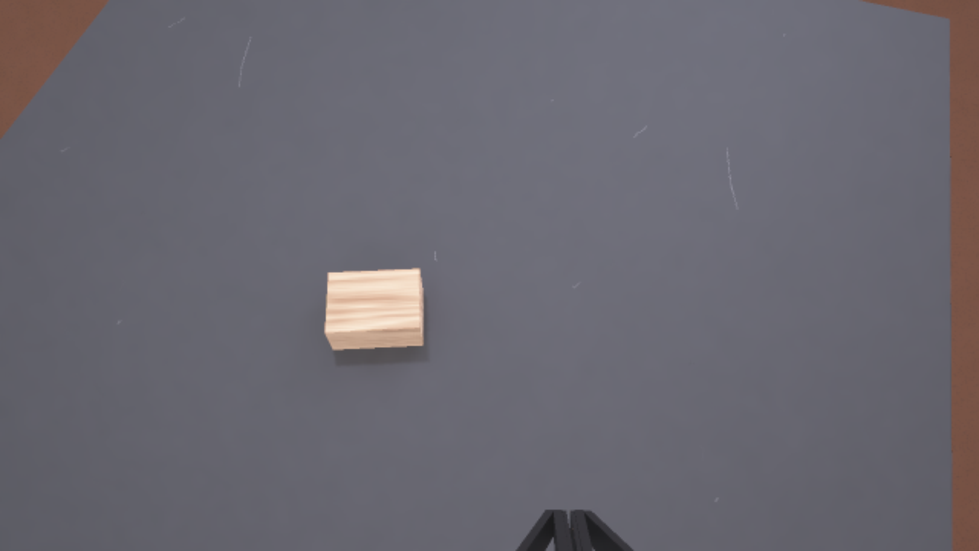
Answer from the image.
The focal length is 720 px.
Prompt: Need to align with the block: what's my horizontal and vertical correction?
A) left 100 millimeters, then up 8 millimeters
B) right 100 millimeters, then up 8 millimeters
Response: A)

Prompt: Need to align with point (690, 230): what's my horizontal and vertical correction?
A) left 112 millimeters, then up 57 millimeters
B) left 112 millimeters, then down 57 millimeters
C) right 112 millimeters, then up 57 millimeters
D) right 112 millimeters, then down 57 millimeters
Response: C)

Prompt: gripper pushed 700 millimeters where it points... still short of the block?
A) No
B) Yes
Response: A)

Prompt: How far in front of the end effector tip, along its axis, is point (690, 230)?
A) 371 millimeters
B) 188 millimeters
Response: A)

